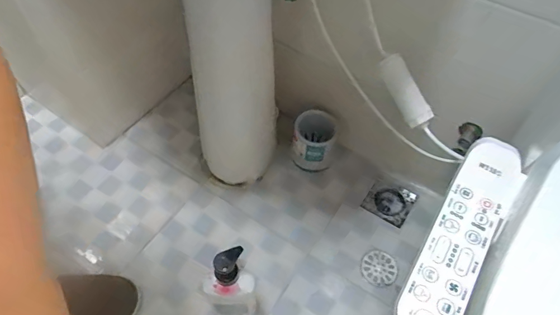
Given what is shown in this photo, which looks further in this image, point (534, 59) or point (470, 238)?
point (534, 59)

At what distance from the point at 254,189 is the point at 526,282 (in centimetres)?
60.6

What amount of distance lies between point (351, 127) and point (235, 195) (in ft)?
1.121

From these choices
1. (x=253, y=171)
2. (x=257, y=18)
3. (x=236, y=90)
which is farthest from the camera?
(x=253, y=171)

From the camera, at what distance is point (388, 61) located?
665mm

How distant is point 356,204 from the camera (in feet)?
3.161

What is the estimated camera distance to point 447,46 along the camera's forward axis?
75.2 centimetres

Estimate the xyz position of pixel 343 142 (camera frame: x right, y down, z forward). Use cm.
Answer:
(17.2, -4.0, 104.6)

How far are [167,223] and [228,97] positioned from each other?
13.19 inches

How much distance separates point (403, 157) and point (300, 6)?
1.470 ft

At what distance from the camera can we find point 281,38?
0.918 metres

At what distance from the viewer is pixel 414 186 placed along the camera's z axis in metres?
0.989

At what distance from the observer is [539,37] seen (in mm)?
624

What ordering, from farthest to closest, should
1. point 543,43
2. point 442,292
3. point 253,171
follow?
1. point 253,171
2. point 543,43
3. point 442,292

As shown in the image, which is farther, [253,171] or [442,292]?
[253,171]

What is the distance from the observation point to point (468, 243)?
0.414 metres

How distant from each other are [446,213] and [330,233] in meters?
0.496

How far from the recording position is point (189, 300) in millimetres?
789

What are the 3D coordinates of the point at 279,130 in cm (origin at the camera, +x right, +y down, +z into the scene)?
(-0.1, -6.8, 99.4)

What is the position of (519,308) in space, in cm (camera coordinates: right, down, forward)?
(30.0, 18.9, 48.8)

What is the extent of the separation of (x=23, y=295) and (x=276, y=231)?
0.713 meters

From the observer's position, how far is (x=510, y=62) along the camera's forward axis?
694 millimetres

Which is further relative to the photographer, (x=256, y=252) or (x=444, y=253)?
(x=256, y=252)
